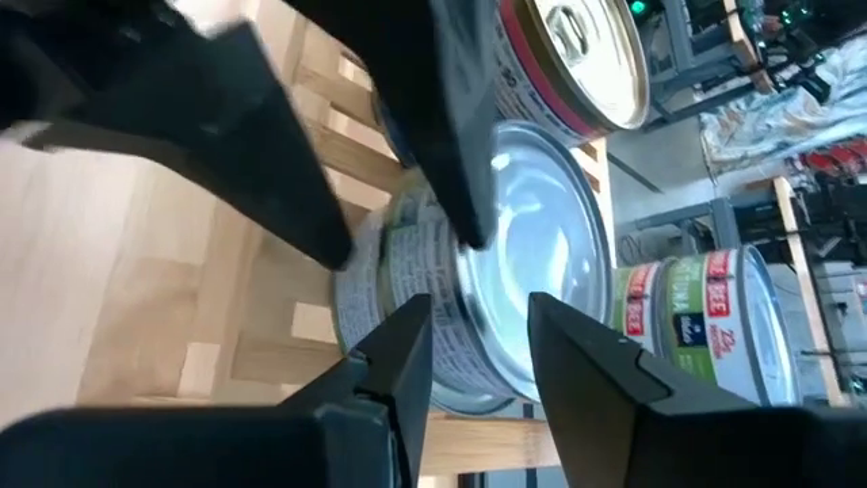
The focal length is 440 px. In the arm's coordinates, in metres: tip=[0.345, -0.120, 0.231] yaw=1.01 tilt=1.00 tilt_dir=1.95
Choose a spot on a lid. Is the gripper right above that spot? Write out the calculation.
Lid: pixel (543, 271)
Where the gripper would land: (463, 321)
Error right in the image ≈ 0.032 m
Error up in the image ≈ 0.020 m
Image right, in the arm's axes = (cos(yaw), sin(yaw)) = (cos(1.01), sin(1.01)) = (0.532, 0.847)
Image up, in the arm's axes = (-sin(yaw), cos(yaw)) = (-0.847, 0.532)
Move = error right * image right + error up * image up = 0.032 * (0.532, 0.847) + 0.020 * (-0.847, 0.532) = (0.000, 0.038) m
Goal = tip + move = (0.345, -0.120) + (0.000, 0.038) = (0.345, -0.082) m
Distance to move = sqrt(0.000^2 + 0.038^2) = 0.038 m
Lined up (within 0.02 m)? 0.038 >= 0.02, so no
